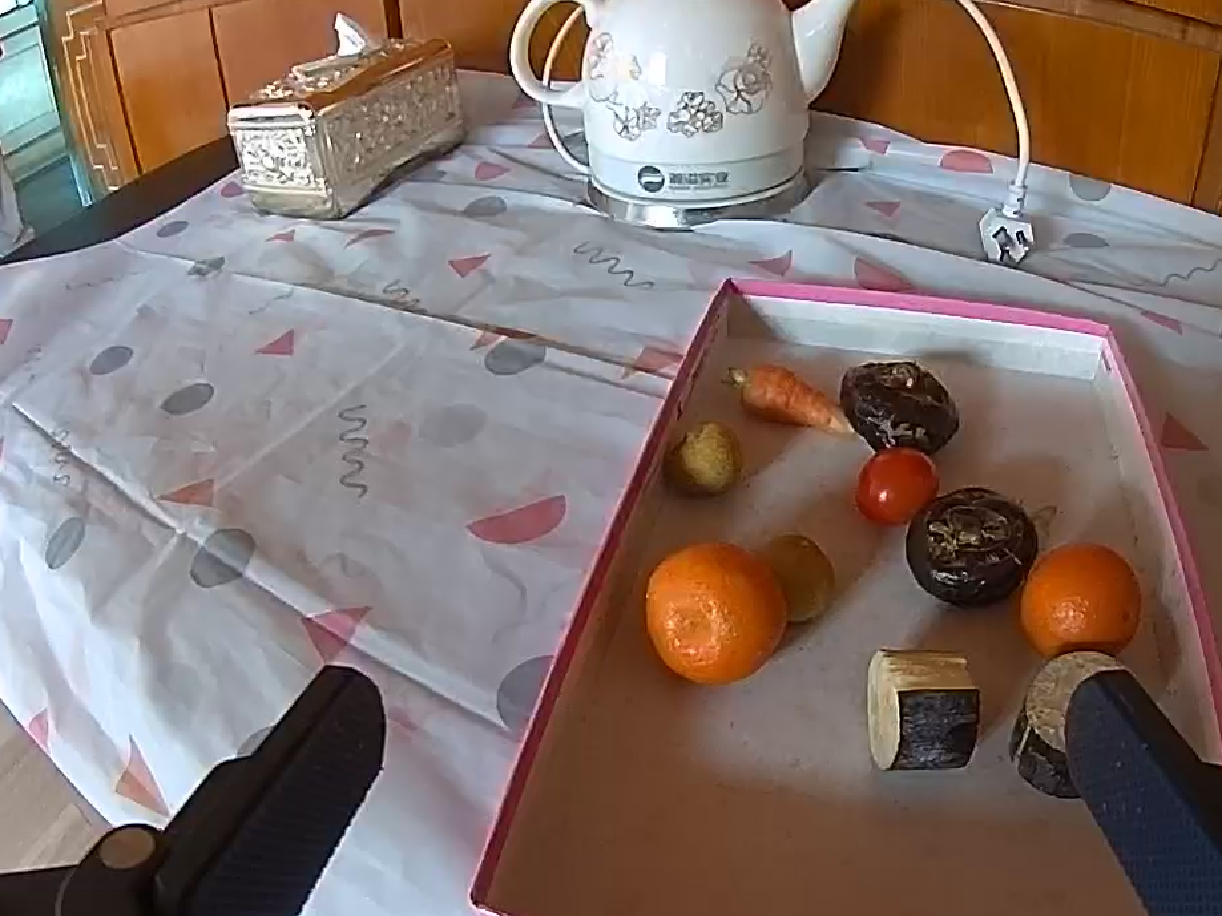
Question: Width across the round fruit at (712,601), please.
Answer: About 3.9 cm, judging by the image.

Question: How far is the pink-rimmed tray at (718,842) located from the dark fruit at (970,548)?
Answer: Close to 11.9 cm.

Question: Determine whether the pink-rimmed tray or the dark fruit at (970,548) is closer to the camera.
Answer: That would be the pink-rimmed tray.

